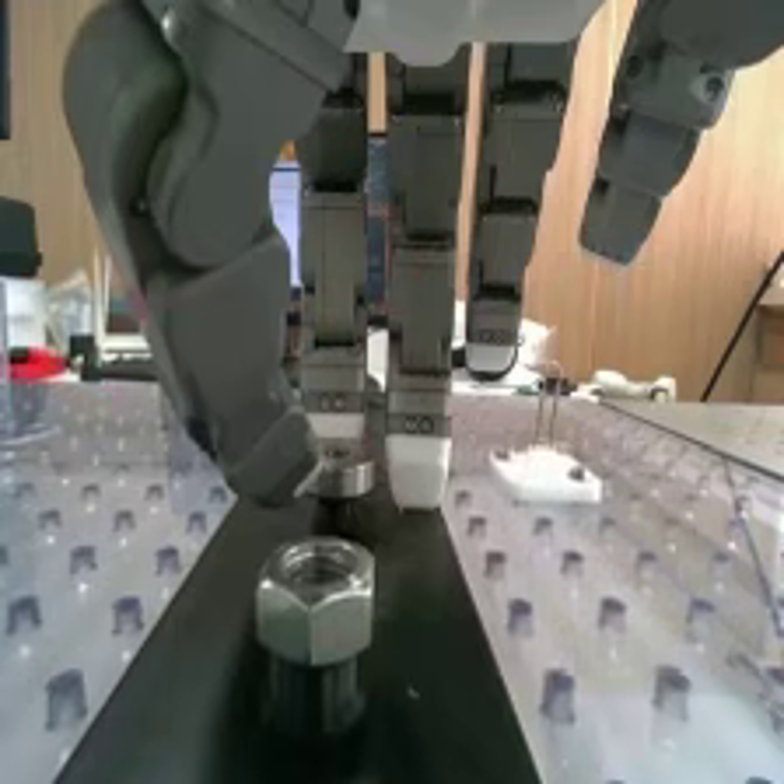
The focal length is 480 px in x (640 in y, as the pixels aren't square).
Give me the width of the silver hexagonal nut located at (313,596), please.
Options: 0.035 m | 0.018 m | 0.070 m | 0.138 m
0.018 m

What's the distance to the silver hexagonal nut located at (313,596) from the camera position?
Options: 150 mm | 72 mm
72 mm

